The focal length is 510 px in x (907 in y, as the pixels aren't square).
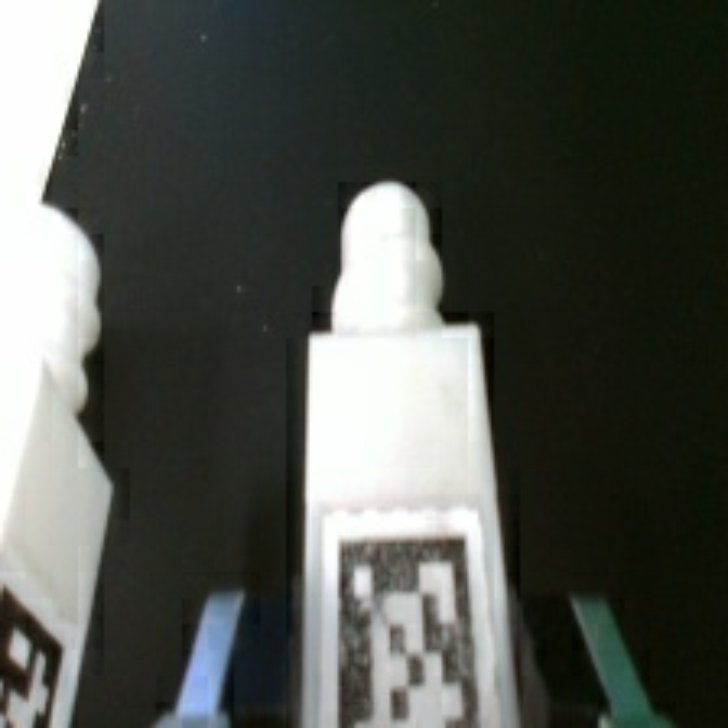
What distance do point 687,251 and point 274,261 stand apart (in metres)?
0.104

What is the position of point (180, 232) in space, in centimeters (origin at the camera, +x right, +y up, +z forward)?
(-4.9, 1.8, 13.3)

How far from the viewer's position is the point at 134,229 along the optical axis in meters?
0.133

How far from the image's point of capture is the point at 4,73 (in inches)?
6.05

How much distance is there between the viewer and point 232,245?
0.430ft

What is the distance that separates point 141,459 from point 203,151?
2.13 inches

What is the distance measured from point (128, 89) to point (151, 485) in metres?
0.076

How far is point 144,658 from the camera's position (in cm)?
9.9

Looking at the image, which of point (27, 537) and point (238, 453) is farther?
point (238, 453)

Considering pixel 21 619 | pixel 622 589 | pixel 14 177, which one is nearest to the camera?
pixel 21 619

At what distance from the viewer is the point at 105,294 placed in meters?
0.126

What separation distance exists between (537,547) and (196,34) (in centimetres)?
12.9

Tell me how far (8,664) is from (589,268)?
12.7 cm

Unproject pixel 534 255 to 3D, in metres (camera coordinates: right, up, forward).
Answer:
(0.042, 0.015, 0.130)

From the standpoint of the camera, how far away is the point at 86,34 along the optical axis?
15.9 cm

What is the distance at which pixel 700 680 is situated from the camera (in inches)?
3.82

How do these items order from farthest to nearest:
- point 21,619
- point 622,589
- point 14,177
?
point 14,177 > point 622,589 > point 21,619

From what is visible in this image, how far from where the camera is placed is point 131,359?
0.120m

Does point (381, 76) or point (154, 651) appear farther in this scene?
point (381, 76)

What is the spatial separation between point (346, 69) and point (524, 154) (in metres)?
0.054

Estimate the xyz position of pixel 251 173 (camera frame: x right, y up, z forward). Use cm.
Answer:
(-3.2, 2.8, 13.9)

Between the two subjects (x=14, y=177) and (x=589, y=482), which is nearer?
(x=589, y=482)

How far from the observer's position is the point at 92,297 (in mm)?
108
